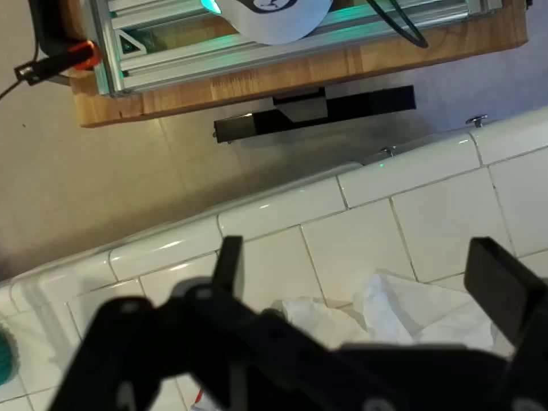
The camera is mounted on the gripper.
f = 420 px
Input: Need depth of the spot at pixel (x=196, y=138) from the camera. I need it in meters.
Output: That's 1.490 m.
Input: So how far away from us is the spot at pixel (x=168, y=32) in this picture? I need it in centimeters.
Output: Maybe 55.8 cm.
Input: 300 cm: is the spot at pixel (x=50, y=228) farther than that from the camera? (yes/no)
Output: No
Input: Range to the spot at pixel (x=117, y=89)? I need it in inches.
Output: Close to 21.9 in.
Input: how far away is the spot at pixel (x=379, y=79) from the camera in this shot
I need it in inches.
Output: Around 51.8 in.
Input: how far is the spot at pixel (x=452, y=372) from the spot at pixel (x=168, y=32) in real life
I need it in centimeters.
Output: 56.7 cm or so.
